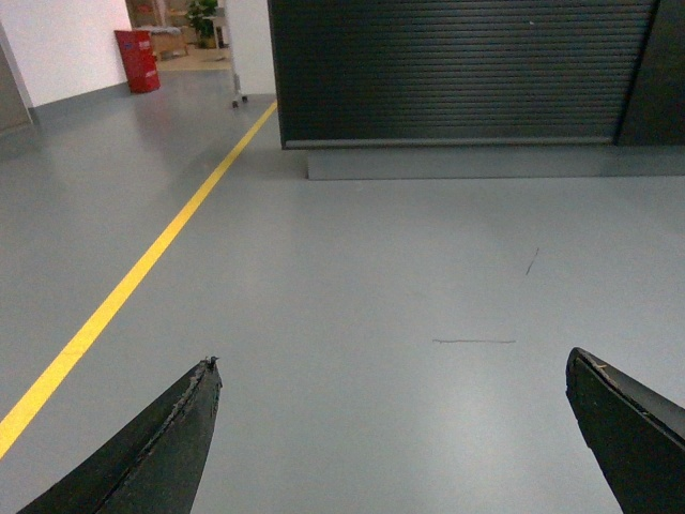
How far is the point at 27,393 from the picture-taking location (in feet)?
2.79

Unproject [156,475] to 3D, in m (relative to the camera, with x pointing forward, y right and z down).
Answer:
(0.074, -0.034, 0.036)

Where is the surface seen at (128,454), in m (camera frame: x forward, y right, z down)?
(0.071, -0.037, 0.031)

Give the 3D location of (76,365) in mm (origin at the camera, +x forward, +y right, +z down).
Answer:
(907, -582, 209)

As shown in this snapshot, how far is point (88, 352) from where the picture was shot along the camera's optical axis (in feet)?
3.08

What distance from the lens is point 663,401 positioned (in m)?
0.08

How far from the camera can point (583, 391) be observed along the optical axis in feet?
0.30

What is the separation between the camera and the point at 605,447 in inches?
3.38

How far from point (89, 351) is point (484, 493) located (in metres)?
0.85

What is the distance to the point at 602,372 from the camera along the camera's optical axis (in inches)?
3.41

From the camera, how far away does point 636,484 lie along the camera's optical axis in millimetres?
79

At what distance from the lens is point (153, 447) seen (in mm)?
73

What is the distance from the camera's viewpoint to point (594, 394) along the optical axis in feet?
0.29
